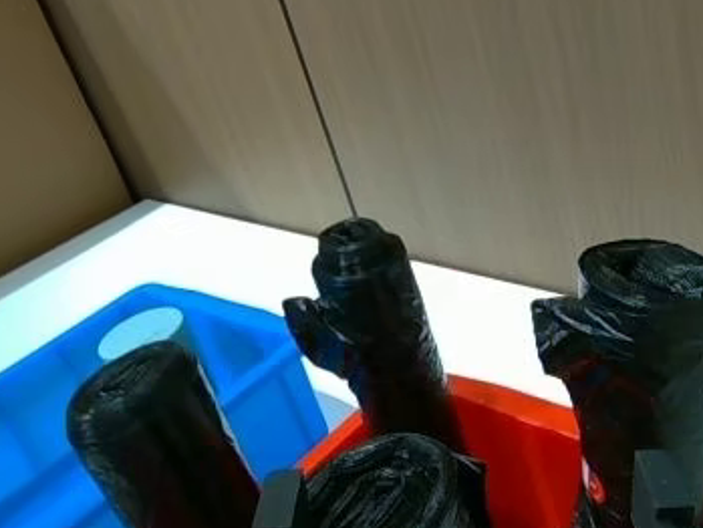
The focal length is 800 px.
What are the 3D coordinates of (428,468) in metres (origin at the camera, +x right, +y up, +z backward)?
(0.016, -0.042, -0.162)

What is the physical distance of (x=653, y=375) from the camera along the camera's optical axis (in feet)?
0.688

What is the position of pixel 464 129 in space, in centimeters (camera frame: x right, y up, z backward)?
(7.3, 8.6, -50.4)

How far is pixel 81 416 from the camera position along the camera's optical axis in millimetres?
249

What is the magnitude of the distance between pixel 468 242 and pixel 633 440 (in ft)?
1.117

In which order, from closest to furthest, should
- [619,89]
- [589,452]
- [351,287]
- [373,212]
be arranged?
[589,452], [351,287], [619,89], [373,212]

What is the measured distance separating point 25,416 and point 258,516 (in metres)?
0.396

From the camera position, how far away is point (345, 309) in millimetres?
298

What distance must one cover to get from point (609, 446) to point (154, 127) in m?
0.688

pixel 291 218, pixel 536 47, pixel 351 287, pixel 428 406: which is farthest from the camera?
pixel 291 218

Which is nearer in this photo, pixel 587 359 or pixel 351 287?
pixel 587 359

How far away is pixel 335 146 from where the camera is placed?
0.617m

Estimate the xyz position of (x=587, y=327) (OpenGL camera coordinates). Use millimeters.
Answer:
(67, -18, -219)

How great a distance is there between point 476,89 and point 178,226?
0.437 metres

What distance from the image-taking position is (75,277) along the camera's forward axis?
2.633ft

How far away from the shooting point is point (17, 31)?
84.7cm

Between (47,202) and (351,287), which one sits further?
(47,202)

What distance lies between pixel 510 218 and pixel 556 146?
0.243ft

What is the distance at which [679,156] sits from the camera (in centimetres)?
39.5

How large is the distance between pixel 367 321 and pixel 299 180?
398 mm

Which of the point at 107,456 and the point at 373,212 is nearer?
the point at 107,456

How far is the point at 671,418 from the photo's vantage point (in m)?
0.215

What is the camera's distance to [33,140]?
0.875 metres
